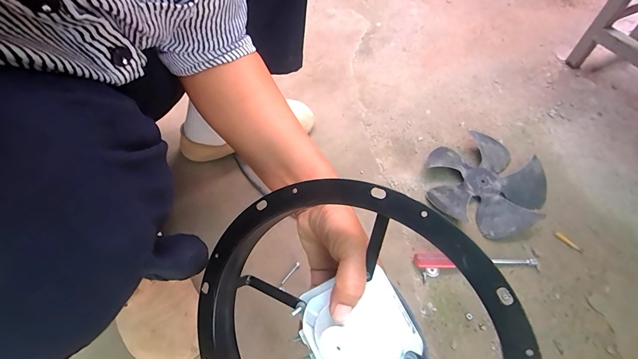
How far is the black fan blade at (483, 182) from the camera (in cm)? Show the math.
Edge pixels: (426, 192), (546, 192)
Real span ≈ 20.4 cm
Span in the image = 546 − 426 = 120 px
Focal length ≈ 320 px
Distance = focal length × real span / span in the image = 320 × 20.4 / 120 = 54.4 cm
